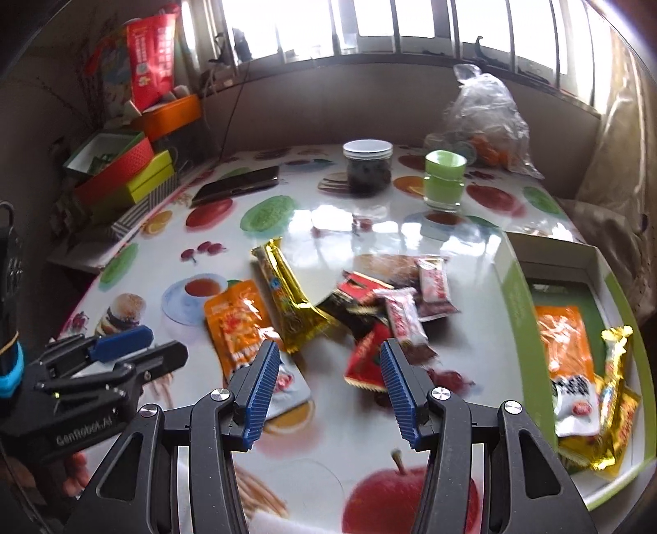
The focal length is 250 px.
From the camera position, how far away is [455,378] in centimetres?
14.8

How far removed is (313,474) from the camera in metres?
0.12

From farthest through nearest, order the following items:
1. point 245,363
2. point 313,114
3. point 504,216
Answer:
point 313,114
point 504,216
point 245,363

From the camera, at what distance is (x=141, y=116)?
0.38 meters

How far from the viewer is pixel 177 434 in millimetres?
61

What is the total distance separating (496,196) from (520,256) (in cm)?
15.8

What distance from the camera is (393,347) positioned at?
0.11m

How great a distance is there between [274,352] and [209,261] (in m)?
0.20

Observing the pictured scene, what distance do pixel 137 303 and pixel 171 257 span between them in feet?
0.26

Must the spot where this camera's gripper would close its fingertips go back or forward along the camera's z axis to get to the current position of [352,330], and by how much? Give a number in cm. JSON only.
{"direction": "forward", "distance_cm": 4.2}

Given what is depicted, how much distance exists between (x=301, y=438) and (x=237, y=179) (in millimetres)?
421

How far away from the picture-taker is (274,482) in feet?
0.38

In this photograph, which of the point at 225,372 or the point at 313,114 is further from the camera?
the point at 313,114

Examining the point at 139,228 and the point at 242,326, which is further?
the point at 139,228

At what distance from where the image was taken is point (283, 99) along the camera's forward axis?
495 millimetres

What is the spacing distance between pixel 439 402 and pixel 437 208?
273 millimetres

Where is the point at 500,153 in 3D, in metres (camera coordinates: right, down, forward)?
(0.322, -0.236, 0.346)

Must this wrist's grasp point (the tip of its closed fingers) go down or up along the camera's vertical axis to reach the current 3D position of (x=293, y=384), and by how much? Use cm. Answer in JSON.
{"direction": "down", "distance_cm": 3.4}

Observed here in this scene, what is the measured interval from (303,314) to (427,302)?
0.09 metres

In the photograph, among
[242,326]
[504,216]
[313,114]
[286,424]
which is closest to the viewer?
[286,424]

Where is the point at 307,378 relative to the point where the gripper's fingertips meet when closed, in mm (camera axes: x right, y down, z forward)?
(-15, 32, 35)

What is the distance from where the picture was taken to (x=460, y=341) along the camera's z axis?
166 millimetres

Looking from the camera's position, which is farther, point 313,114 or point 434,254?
point 313,114

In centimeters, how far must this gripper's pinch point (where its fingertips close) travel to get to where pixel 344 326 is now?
6.1

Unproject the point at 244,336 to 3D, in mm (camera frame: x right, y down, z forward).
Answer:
(-65, 43, 184)

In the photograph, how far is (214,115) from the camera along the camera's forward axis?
1.738 ft

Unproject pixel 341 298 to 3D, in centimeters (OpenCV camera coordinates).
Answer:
(1.0, 1.3, 18.7)
